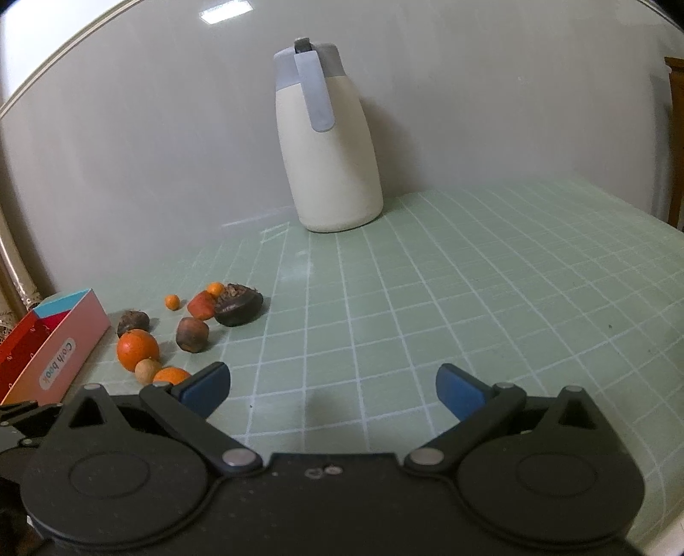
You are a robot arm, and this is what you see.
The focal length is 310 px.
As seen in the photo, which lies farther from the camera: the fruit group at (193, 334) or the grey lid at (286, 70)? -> The grey lid is deeper.
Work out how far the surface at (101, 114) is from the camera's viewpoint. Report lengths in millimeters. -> 422 mm.
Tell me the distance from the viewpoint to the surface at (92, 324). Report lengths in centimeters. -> 31 cm from the camera.
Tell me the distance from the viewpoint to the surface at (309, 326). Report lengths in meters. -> About 0.26 m.
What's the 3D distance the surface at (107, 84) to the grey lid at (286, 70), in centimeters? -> They're about 40 cm apart.
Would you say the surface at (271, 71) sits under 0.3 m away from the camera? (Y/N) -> N.
